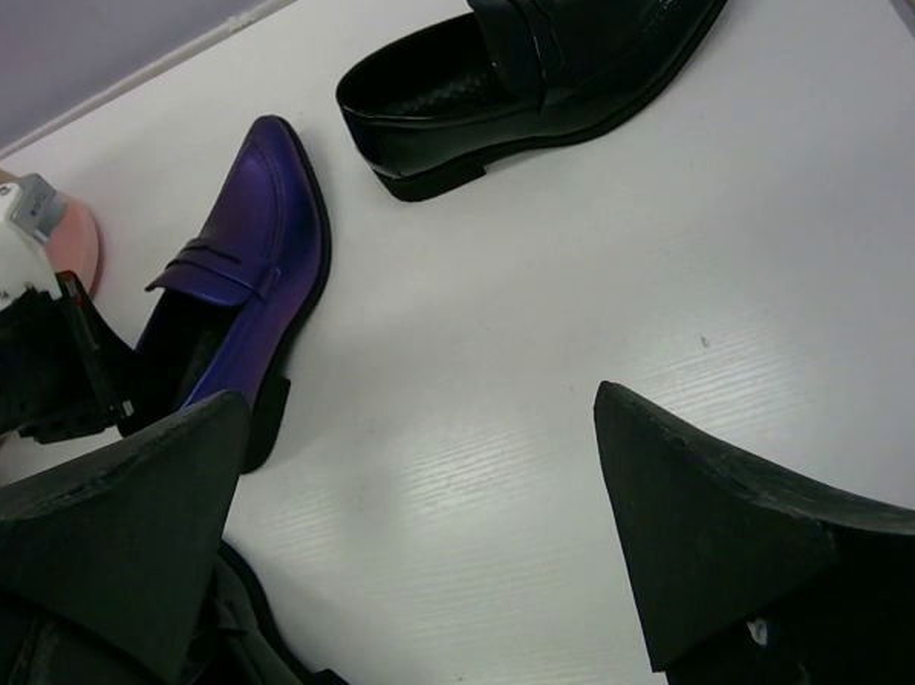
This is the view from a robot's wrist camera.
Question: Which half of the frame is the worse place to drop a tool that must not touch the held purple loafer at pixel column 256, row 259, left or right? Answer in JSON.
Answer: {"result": "left"}

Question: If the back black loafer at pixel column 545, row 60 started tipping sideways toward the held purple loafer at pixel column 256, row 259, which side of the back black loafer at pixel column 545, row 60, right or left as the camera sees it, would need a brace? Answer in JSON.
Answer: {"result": "left"}

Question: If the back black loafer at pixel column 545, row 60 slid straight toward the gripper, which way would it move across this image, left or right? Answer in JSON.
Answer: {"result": "left"}

